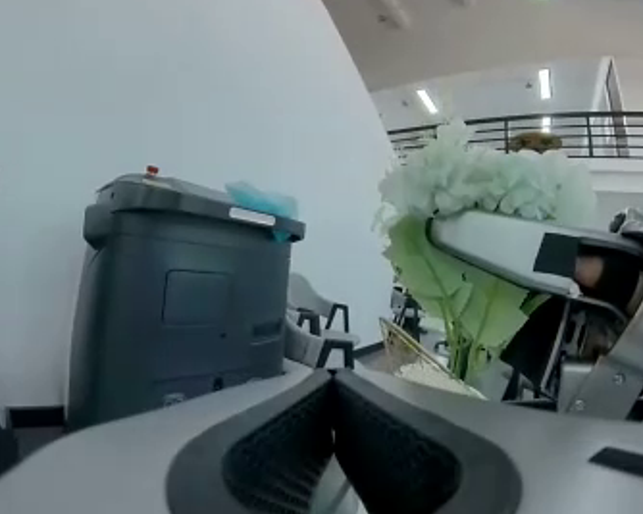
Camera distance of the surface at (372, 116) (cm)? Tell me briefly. The surface at (372, 116) lies at roughly 252.7 centimeters from the camera.
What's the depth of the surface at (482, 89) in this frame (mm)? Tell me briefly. In this image, the depth of the surface at (482, 89) is roughly 5209 millimeters.
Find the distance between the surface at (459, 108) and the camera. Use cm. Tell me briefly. The surface at (459, 108) lies at roughly 572.2 centimeters from the camera.
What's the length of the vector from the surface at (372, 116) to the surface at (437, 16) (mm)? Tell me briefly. The estimated distance from the surface at (437, 16) to the surface at (372, 116) is 3973 millimeters.
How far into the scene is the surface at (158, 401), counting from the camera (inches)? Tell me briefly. The surface at (158, 401) sits 23.2 inches from the camera.
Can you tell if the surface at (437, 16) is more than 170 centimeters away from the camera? yes
